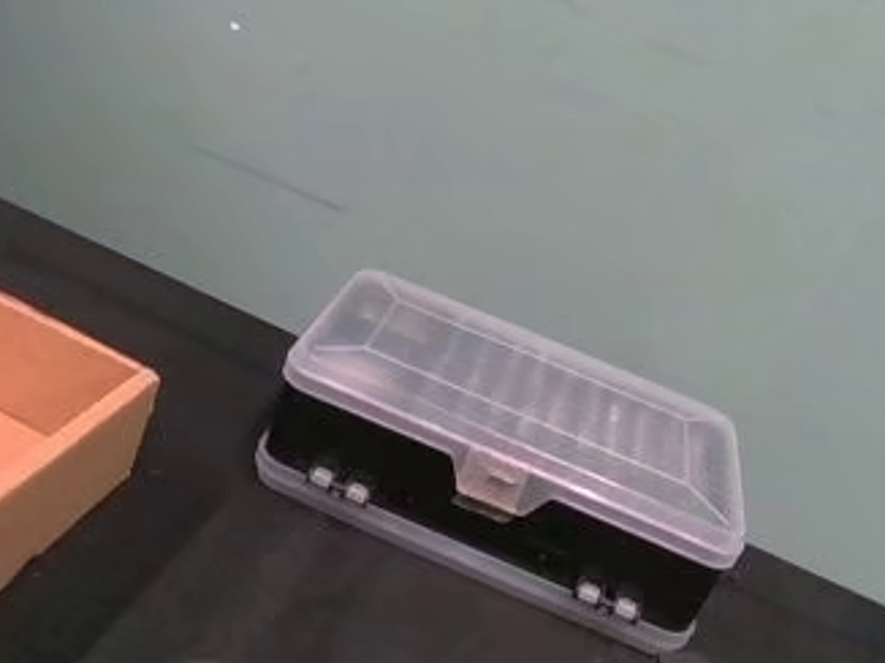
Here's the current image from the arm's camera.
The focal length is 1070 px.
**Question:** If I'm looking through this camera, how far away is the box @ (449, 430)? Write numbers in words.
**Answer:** Thirty-three centimetres

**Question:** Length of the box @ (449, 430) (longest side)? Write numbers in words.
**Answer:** Fifteen centimetres

